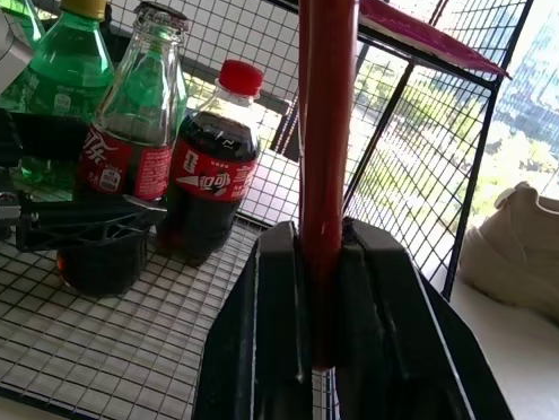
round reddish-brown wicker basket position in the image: not in this picture
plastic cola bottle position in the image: (210, 166)
